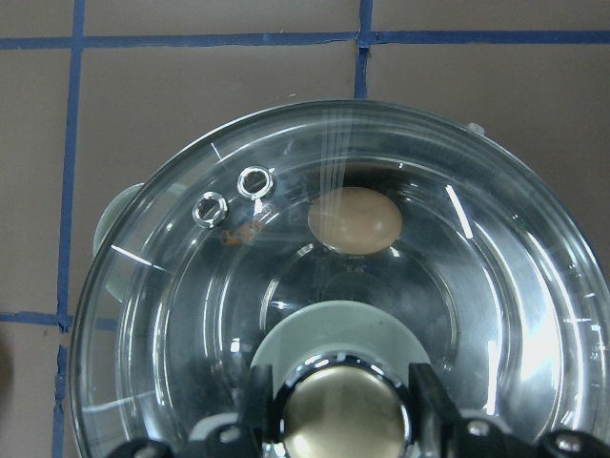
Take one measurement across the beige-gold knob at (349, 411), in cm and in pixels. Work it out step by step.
True span: about 3.7 cm
Edge pixels: (284, 411), (404, 411)
Apparent span = 404 - 284 = 120 px
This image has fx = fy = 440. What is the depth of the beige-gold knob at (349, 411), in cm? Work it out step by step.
Distance from the camera = focal length * true span / apparent span = 440 * 3.7 / 120 = 13.6 cm
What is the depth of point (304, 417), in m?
0.136
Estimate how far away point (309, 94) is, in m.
0.349
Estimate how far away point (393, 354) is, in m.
0.157
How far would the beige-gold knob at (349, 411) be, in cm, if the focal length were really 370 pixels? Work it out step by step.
Distance from the camera = focal length * true span / apparent span = 370 * 3.7 / 120 = 11.4 cm
